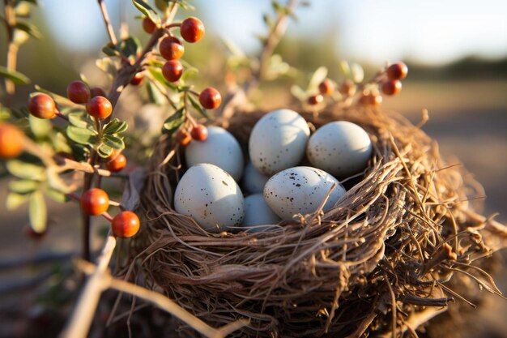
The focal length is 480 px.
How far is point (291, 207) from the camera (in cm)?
17.7
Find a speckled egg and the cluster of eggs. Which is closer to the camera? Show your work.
Speckled egg: pixel (300, 191), depth ≈ 17.7 cm
Cluster of eggs: pixel (270, 173), depth ≈ 20.6 cm
Comparison: 17.7 < 20.6
Closer to the camera: speckled egg
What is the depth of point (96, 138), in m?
0.15
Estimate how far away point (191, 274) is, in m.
0.15
